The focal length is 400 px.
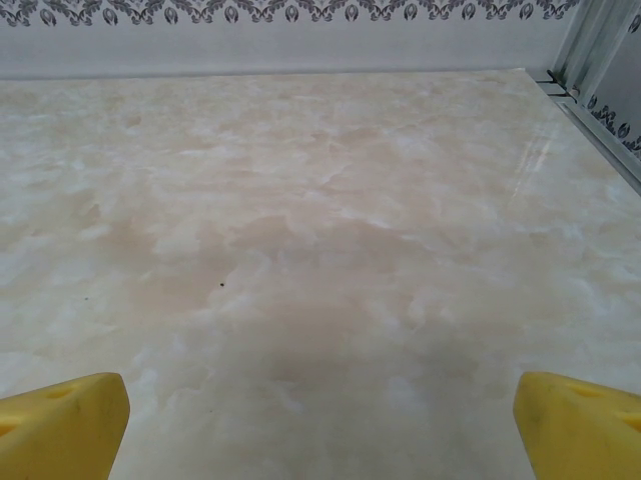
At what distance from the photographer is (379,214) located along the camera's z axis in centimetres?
25.3

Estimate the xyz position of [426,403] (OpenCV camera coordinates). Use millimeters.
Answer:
(46, 70, 171)

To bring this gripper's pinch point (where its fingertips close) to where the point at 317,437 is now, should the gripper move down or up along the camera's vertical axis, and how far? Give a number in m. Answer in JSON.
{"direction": "down", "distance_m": 0.044}

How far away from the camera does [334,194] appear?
0.266 meters

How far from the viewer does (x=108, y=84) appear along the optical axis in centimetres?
37.5

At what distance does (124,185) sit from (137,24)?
0.218 m

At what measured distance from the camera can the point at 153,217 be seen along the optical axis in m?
0.251

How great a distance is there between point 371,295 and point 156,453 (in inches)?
4.77

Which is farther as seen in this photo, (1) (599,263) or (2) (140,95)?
(2) (140,95)

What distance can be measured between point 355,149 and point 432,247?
10.8 cm

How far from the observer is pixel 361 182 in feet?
0.902

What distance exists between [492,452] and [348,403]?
6.1cm

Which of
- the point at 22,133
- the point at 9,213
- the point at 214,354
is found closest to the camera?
the point at 214,354

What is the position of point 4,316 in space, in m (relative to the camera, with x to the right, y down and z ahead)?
(-0.162, 0.037, 0.200)

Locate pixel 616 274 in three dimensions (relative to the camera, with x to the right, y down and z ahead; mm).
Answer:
(167, 17, 220)

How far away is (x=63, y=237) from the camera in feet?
0.781

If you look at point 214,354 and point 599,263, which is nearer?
point 214,354

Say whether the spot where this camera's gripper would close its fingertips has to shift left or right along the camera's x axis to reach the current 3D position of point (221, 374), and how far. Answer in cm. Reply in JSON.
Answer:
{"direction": "left", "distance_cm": 4.6}

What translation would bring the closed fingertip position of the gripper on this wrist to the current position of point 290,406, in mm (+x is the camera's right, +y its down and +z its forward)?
(-14, 35, 77)

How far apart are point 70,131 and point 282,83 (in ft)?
0.618

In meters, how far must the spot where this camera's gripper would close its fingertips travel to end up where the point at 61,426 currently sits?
0.053

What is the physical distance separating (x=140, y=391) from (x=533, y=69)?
49.1 centimetres

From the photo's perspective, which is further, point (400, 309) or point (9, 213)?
point (9, 213)

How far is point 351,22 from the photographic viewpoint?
1.310ft

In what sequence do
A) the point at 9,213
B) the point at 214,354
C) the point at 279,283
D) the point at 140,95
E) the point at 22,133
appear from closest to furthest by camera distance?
the point at 214,354, the point at 279,283, the point at 9,213, the point at 22,133, the point at 140,95

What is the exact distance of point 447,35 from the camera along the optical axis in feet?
1.355

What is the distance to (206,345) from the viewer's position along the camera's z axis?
19.0 cm
